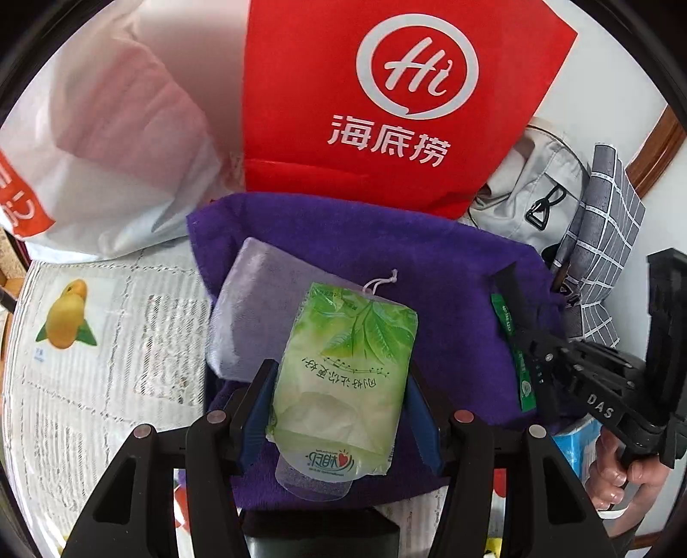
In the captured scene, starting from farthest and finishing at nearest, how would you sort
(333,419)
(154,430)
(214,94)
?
(214,94) > (333,419) > (154,430)

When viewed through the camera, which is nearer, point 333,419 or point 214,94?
point 333,419

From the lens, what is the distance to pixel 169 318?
164 mm

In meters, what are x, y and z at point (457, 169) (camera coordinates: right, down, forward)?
(0.104, -0.113, 0.195)

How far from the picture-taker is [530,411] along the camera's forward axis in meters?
0.19

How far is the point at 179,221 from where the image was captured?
0.17m

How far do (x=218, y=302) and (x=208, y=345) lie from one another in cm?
2.4

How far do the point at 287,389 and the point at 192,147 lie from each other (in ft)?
0.59

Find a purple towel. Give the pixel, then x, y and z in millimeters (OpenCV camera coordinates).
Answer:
(429, 266), at (83, -29, 233)

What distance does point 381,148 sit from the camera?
179 mm

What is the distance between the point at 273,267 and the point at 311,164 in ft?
0.32

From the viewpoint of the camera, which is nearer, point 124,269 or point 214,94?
point 214,94

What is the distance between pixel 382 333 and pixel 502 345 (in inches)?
7.03

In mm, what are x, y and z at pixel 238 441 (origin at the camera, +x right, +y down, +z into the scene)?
(-30, 42, 65)

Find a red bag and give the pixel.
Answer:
(394, 99)

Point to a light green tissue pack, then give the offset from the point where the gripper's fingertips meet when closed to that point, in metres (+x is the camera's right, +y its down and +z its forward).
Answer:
(344,369), offset (0.002, -0.007, -0.032)

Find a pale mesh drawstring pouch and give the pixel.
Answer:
(249, 301)

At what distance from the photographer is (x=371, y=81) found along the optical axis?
0.13 metres

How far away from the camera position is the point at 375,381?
97 millimetres

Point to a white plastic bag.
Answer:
(107,142)

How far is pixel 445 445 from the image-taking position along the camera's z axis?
65 millimetres

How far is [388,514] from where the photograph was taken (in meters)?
0.14
